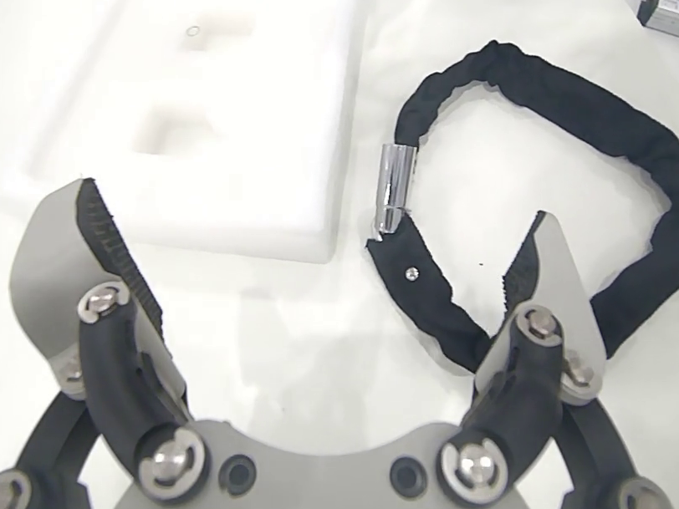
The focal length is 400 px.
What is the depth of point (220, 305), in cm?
22.8
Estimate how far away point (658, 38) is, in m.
1.074
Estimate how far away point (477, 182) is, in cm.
25.5
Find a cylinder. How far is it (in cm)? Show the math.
Pixel: (397, 183)
Opposite edges: (386, 233), (401, 144)
Size in pixels = √((401 - 386)² + (233 - 144)²) = 90 px
Actual size ≈ 5.1 cm
Depth = focal length · actual size / size in pixels = 400 · 5.1 / 90 = 22.7 cm
